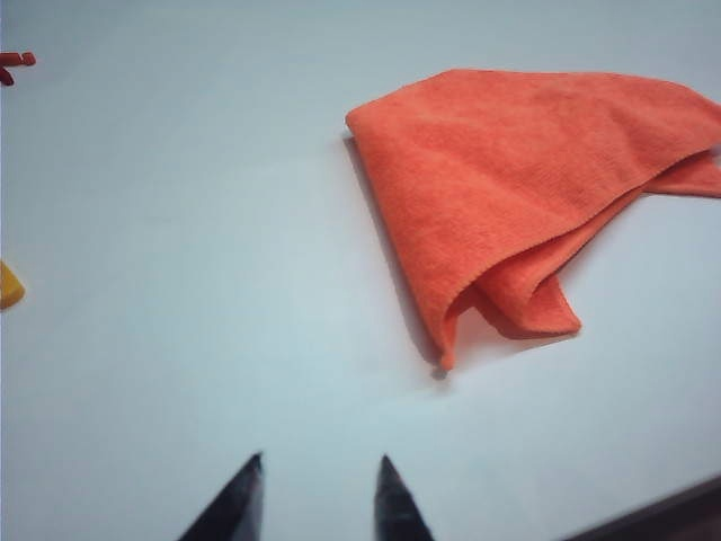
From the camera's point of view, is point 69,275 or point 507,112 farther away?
point 507,112
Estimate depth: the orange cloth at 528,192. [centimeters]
approximately 24.6 cm
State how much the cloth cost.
Can't tell from the photo
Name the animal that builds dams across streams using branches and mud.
The beaver
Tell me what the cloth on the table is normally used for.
It is normally used for wiping and cleaning surfaces.
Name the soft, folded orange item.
A cloth
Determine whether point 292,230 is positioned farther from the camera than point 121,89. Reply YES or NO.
NO
